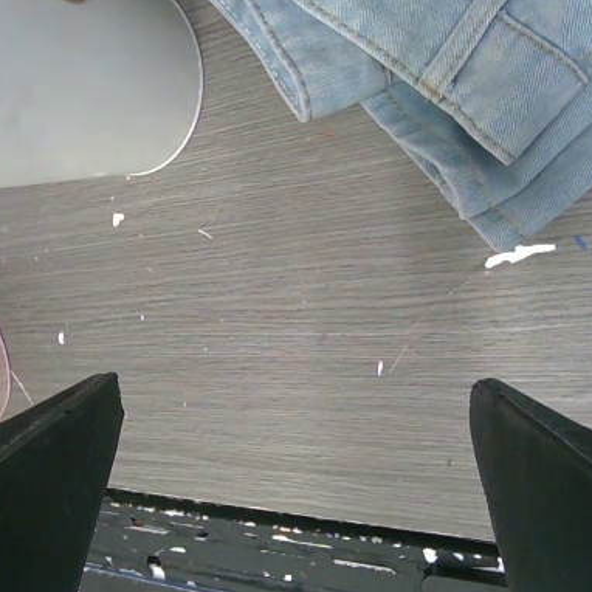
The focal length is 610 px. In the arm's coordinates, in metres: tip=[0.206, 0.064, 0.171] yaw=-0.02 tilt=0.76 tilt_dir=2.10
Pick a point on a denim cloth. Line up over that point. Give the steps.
Denim cloth: at (521, 61)
Spot straight below the gripper: (449, 278)
Offset right in the picture ≈ 0.030 m
Offset up in the picture ≈ 0.090 m
Picture right, in the arm's axes = (cos(yaw), sin(yaw)) = (cos(-0.02), sin(-0.02)) = (1.000, -0.020)
Picture up, in the arm's axes = (-sin(yaw), cos(yaw)) = (0.020, 1.000)
Move = offset right × picture right + offset up × picture up = 0.030 × (1.000, -0.020) + 0.090 × (0.020, 1.000) = (0.032, 0.089) m
New position = tip + move = (0.206, 0.064) + (0.032, 0.089) = (0.238, 0.153) m
Length of the move = √(0.032² + 0.089²) = 0.095 m
Lined up before moving (within 0.02 m)? 0.095 ≥ 0.02, so no
